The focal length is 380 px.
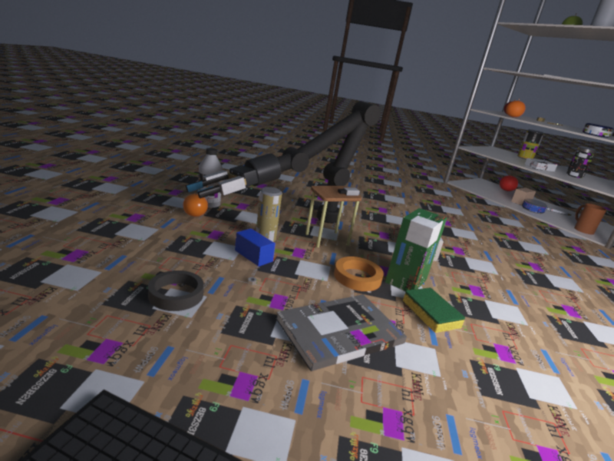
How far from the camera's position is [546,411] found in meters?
0.590

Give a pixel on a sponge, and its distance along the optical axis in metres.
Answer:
(434, 310), 0.750 metres

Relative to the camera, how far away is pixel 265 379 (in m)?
0.563

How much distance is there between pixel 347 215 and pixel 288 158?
0.297 metres

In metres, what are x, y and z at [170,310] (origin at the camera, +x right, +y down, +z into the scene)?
(-0.239, 0.141, 0.669)

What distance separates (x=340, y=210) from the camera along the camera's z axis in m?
1.045

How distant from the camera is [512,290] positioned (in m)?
0.926

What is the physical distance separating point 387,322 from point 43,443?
530 millimetres

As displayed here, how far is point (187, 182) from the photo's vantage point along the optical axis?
126.5 centimetres

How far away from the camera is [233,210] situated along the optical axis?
3.657 ft

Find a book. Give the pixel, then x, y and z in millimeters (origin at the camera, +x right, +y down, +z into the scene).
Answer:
(338,330), at (56, 175, 666)

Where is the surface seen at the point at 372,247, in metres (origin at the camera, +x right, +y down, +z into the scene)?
(0.177, 0.047, 1.026)

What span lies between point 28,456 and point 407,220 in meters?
0.692

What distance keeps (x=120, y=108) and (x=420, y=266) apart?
206.1cm

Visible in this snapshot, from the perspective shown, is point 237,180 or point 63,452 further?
point 237,180

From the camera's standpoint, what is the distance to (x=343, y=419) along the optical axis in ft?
1.712

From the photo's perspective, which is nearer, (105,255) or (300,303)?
(300,303)

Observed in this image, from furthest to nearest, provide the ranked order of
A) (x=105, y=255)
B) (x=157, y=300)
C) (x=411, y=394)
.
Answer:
(x=105, y=255) → (x=157, y=300) → (x=411, y=394)

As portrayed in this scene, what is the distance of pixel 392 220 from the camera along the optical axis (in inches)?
48.67
